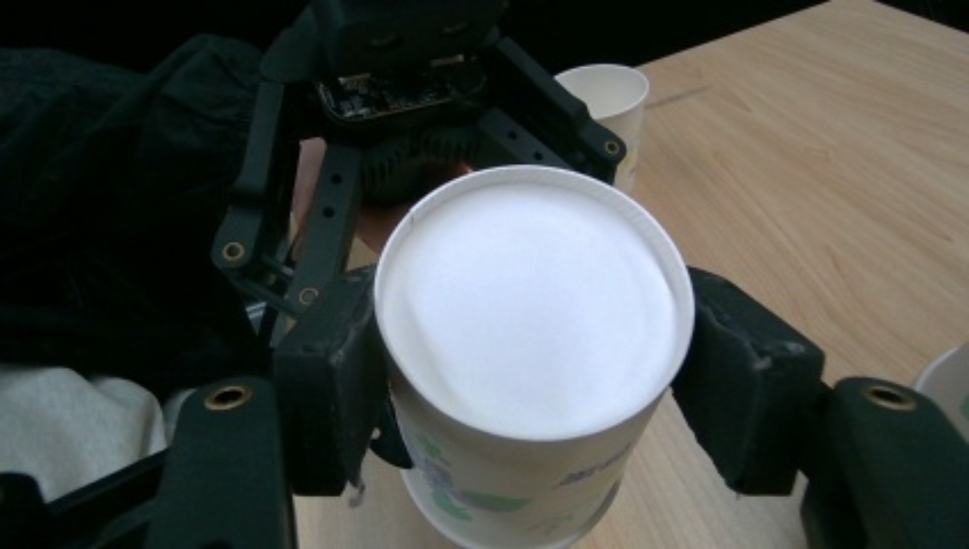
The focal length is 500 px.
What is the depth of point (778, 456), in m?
0.07
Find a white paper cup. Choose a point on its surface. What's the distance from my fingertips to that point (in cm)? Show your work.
Where the fingertips would meet: at (522, 303), depth ~ 11.2 cm
White paper cup: at (533, 293), depth ~ 8.4 cm
Ahead = object depth - fingertip depth = 8.4 - 11.2 = -2.8 cm
Right of the fingertips ~ 0.0 cm
Down from the fingertips ~ -0.3 cm
Total distance = sqrt(ahead**2 + right**2 + down**2) = sqrt((-2.8)**2 + 0.0**2 + (-0.3)**2) = 2.8 cm
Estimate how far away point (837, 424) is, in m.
0.06
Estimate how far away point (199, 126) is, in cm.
24.1
